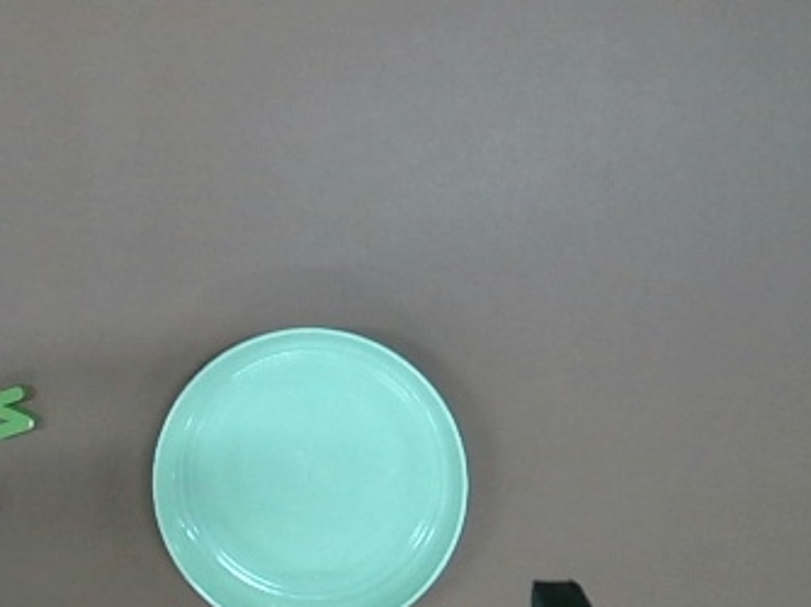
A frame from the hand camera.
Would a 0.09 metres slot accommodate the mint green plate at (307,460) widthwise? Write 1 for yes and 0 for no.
0

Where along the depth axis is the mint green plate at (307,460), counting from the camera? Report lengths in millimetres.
That's 612 millimetres.

